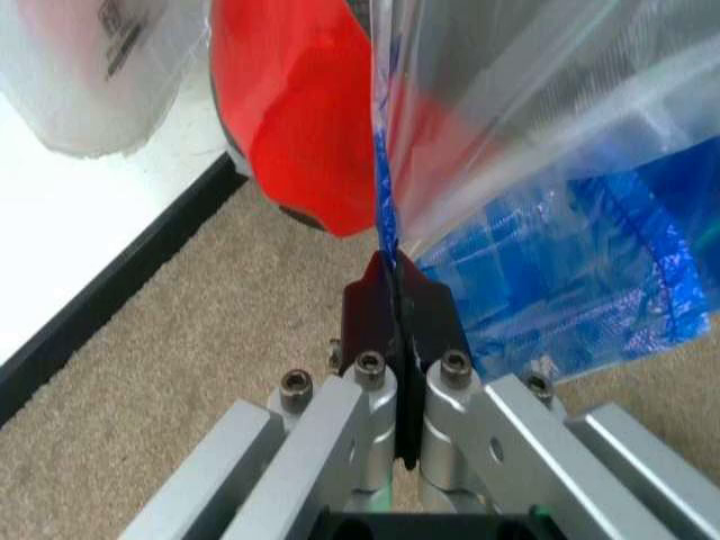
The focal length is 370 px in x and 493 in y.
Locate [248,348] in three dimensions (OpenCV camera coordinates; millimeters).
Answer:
(-128, 66, 423)

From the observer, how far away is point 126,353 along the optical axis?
41.5cm

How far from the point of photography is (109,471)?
14.80 inches

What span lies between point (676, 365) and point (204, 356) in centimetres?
54.4

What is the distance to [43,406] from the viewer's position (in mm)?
394

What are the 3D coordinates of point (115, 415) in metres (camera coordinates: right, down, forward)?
(-0.265, 0.117, 0.394)

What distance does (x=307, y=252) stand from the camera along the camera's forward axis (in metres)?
0.465

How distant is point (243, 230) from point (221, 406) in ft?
0.545

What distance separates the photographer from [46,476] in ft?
1.223

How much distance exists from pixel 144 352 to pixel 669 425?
23.15 inches

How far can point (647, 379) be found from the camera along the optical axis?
41.3cm

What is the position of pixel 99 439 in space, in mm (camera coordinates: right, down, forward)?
(-276, 134, 385)

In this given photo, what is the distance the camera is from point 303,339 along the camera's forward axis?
0.428 m

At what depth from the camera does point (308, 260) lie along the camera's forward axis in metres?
0.461

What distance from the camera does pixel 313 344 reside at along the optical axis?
1.398ft

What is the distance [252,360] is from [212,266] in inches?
4.21

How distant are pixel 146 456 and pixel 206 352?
0.320ft

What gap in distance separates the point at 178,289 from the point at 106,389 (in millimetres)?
110
